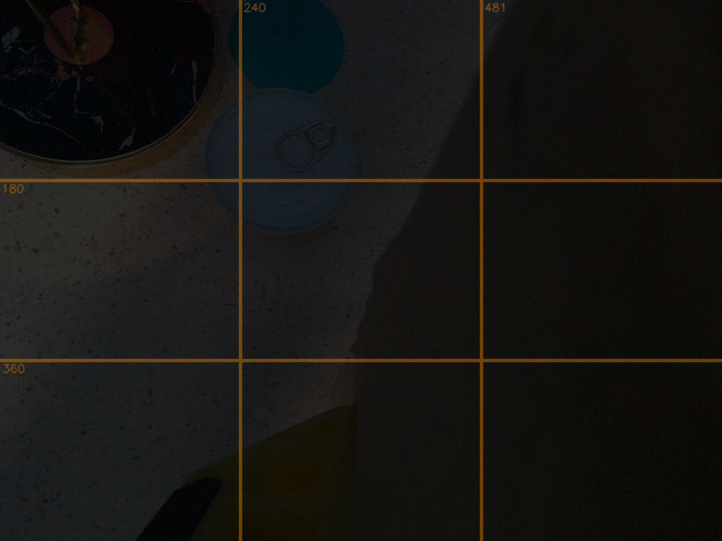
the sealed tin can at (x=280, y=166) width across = 0.075 meters
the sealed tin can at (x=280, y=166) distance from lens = 0.221 meters
